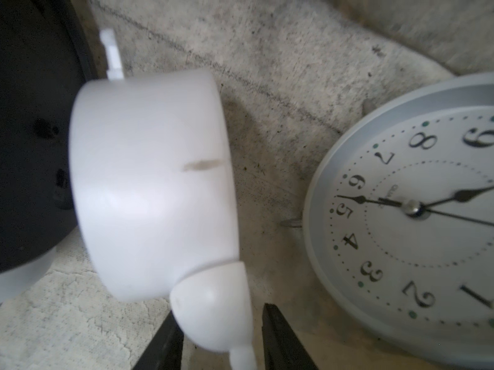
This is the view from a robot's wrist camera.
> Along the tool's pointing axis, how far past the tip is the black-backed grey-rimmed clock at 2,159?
0.5 cm
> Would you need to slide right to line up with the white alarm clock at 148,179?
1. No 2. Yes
1
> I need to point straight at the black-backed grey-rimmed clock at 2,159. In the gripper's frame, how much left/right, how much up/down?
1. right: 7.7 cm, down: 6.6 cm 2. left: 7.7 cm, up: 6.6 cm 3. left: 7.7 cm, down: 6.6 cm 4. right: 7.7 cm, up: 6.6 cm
2
